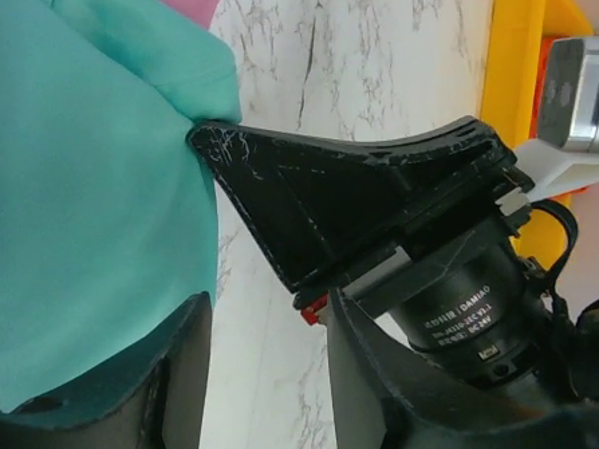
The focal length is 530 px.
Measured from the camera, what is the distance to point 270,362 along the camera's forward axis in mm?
416

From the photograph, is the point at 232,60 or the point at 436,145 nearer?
the point at 436,145

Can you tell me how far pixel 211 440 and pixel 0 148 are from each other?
294 millimetres

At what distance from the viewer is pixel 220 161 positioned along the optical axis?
21.9 centimetres

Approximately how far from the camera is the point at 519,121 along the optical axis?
62.6 centimetres

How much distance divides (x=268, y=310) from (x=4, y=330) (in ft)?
0.879

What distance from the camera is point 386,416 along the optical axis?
0.068 meters

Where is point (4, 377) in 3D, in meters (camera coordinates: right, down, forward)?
(-0.089, 0.046, 0.153)

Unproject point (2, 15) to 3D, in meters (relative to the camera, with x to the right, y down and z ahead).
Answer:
(-0.084, -0.059, 0.144)

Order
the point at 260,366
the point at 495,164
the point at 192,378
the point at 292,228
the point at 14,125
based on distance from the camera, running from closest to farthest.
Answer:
the point at 192,378 → the point at 14,125 → the point at 495,164 → the point at 292,228 → the point at 260,366

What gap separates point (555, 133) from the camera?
207 millimetres

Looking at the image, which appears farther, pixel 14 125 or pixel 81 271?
pixel 81 271

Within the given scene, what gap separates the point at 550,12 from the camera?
0.717 m

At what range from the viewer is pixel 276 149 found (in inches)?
8.42

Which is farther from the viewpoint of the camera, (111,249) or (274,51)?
(274,51)

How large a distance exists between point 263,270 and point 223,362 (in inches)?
2.92

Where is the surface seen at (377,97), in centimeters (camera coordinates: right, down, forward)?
(7.1, -11.7, 48.9)

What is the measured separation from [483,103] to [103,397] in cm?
66.9

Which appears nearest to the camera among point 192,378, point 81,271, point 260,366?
point 192,378

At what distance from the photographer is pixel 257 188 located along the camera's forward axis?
0.717 feet

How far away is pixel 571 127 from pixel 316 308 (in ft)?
0.378

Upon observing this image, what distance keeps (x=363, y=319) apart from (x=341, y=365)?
0.011m

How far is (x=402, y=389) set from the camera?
7.9 cm
